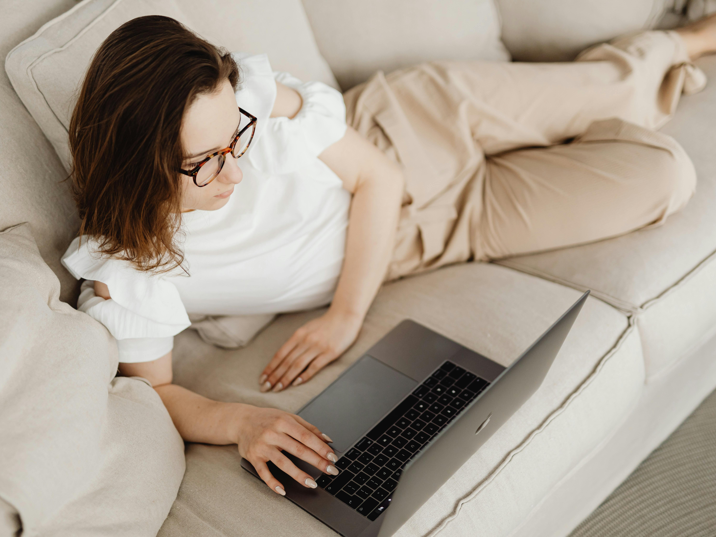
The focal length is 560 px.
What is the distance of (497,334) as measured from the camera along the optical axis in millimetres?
989

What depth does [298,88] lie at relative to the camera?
1063mm

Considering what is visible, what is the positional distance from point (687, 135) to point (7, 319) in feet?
4.72

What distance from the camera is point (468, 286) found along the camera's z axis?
43.9 inches

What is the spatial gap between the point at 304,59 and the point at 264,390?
2.30ft

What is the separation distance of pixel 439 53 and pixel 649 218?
661 mm

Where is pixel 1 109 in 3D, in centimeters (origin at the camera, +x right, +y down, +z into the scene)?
(-54, -24, 86)

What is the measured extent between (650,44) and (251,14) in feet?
3.31

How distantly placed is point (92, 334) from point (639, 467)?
1.16 metres

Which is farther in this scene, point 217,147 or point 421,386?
point 421,386

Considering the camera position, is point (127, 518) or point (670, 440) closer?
point (127, 518)

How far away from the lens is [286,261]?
106cm

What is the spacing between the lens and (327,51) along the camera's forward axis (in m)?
1.39

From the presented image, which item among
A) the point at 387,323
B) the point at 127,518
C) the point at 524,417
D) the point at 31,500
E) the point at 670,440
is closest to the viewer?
the point at 31,500

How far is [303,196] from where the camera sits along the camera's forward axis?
1.05m

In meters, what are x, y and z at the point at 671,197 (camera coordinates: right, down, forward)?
(0.63, -0.14, 1.11)

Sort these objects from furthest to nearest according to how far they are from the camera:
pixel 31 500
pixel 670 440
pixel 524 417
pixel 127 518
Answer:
pixel 670 440
pixel 524 417
pixel 127 518
pixel 31 500

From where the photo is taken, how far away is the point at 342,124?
1.03 metres

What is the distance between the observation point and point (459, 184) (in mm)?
1234

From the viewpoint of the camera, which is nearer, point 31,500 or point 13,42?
point 31,500

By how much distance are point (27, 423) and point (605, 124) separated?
48.6 inches

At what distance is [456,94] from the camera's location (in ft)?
3.98

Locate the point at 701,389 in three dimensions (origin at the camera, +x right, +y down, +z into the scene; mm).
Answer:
(809, 285, 1301)
